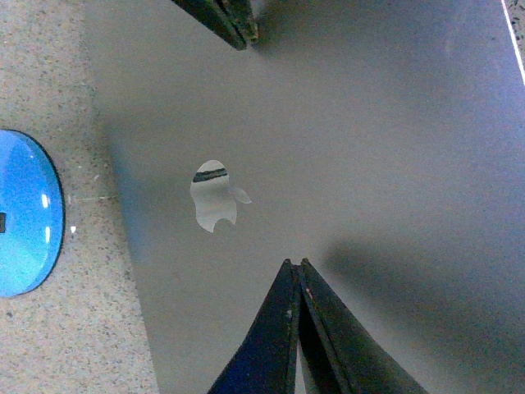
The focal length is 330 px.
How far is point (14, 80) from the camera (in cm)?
26.9
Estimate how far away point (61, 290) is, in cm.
25.5
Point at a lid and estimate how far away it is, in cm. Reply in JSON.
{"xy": [31, 203], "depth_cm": 24.0}
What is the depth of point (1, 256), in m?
0.245
